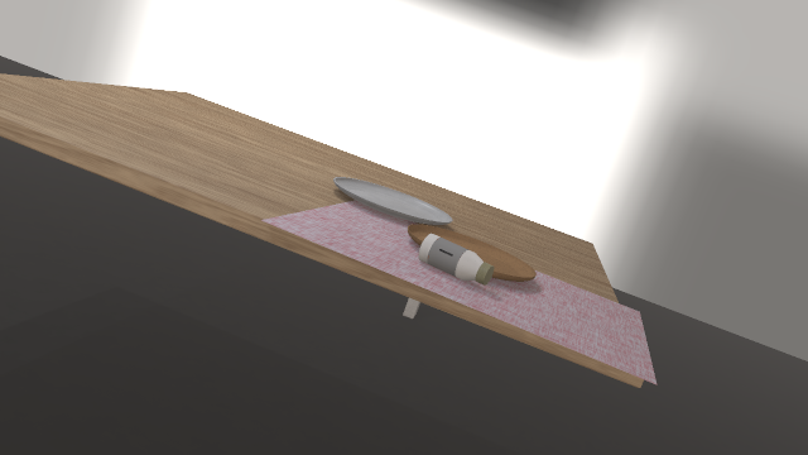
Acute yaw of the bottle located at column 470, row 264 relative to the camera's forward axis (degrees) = 65
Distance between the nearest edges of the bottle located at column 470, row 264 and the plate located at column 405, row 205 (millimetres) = 207
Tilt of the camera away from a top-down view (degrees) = 79
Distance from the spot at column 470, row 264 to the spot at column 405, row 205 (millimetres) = 468
